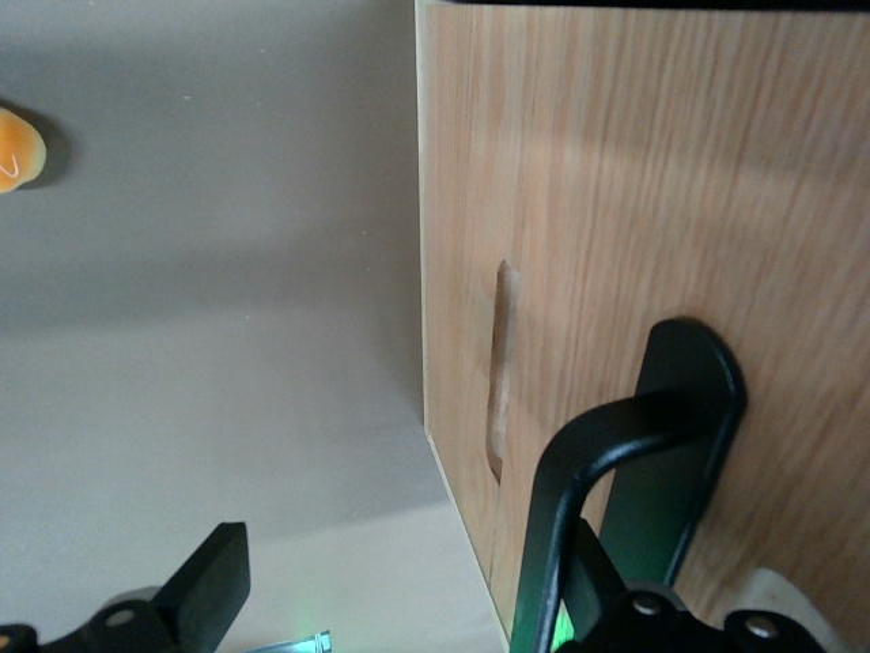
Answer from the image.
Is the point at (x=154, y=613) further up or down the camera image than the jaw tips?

down

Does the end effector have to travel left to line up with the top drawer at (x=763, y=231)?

no

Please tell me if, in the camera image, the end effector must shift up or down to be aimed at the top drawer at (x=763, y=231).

up

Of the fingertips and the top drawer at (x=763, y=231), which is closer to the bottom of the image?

the fingertips

